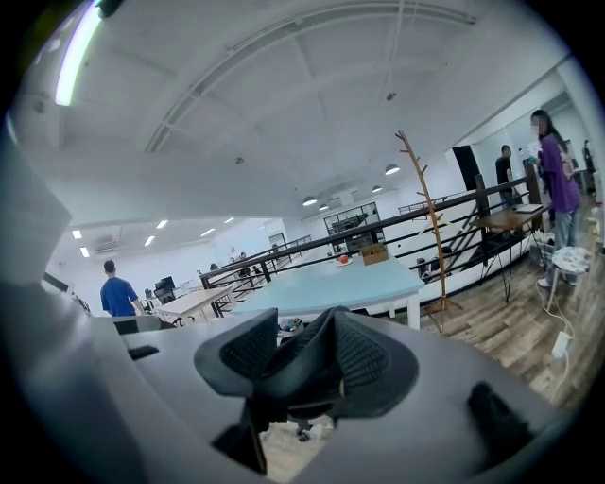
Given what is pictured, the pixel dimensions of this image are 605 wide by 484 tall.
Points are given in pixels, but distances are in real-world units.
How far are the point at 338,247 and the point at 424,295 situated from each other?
25.576 ft

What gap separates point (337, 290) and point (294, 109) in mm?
3397

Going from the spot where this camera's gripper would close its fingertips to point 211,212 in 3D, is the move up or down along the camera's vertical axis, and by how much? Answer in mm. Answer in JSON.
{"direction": "up", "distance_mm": 677}

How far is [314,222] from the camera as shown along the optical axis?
7597 mm

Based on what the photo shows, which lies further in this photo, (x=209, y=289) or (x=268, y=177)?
(x=268, y=177)

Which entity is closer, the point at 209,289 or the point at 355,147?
the point at 209,289

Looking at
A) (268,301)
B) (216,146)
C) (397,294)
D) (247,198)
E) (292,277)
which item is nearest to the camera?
(397,294)

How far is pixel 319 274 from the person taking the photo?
121.9 cm

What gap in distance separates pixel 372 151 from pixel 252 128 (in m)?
4.327

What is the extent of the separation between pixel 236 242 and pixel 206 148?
4.631 metres

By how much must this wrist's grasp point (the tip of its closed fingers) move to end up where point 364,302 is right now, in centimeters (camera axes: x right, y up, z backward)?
(28.7, -24.3, -51.5)

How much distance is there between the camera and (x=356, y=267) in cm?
107.7

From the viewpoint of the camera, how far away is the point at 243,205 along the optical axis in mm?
3798

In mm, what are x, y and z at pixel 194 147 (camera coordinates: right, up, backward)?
(-2343, 1942, -2215)

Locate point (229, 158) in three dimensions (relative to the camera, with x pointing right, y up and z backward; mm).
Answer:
(-1920, 2057, -3027)

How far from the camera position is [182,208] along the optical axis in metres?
2.167

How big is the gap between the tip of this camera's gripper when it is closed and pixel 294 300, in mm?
820

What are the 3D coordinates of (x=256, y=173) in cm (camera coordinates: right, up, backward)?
(-156.5, 212.7, -415.0)

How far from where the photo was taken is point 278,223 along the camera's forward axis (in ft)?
20.495

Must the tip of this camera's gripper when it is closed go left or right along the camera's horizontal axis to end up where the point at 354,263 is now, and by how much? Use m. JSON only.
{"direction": "right", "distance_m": 0.435}

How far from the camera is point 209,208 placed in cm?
275.1

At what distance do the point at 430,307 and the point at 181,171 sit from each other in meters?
4.408

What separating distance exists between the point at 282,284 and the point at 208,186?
2.952m

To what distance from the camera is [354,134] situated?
139.86 inches

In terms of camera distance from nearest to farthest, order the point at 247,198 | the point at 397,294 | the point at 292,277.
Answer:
the point at 397,294 → the point at 292,277 → the point at 247,198

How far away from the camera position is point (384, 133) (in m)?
3.600

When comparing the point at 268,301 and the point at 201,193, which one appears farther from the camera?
the point at 201,193
